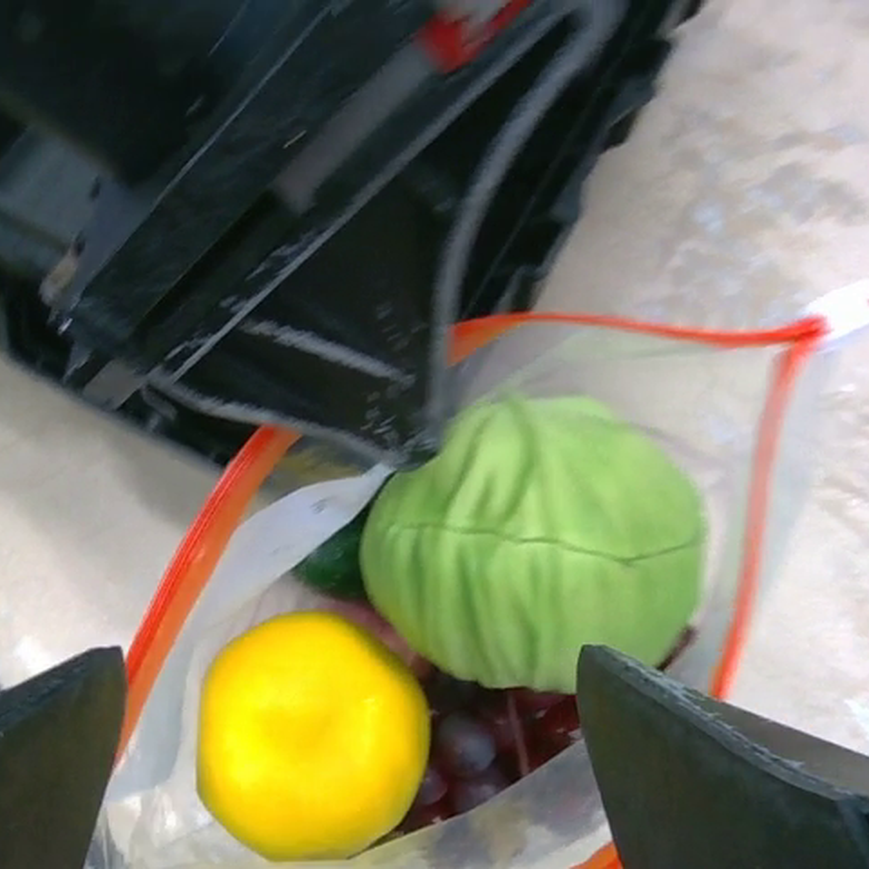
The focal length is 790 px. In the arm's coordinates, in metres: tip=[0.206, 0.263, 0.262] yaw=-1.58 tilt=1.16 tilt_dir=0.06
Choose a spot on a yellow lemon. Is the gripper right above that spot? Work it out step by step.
Yellow lemon: pixel (315, 714)
Going straight down, the gripper lands at: (399, 698)
Offset right in the picture: about -0.024 m
Offset up in the picture: about -0.005 m
Picture right, in the arm's axes = (cos(yaw), sin(yaw)) = (cos(-1.58), sin(-1.58)) = (-0.009, -1.000)
Picture up, in the arm's axes = (-sin(yaw), cos(yaw)) = (1.000, -0.009)
Move = offset right * picture right + offset up * picture up = -0.024 * (-0.009, -1.000) + (-0.005) * (1.000, -0.009) = (-0.005, 0.024) m
New position = tip + move = (0.206, 0.263) + (-0.005, 0.024) = (0.201, 0.287) m
Distance to move = sqrt((-0.005)^2 + 0.024^2) = 0.025 m
Lined up (within 0.02 m)? 0.025 >= 0.02, so no
